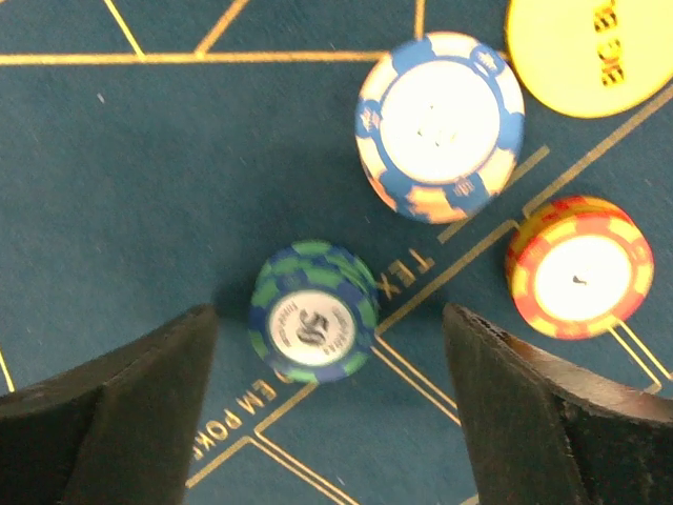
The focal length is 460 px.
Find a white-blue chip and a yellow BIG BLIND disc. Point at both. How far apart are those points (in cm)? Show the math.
White-blue chip: at (440, 115), depth ≈ 10.9 cm
Yellow BIG BLIND disc: at (597, 49), depth ≈ 11.7 cm
Gap in the image plane ≈ 4.7 cm
Depth gap = 11.7 - 10.9 = 0.8 cm
Distance = √(gap in the image plane² + depth gap²) = √(4.7² + 0.8²) = 4.8 cm
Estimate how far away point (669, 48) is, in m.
0.116
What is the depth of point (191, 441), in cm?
12.5
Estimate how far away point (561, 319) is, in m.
0.138
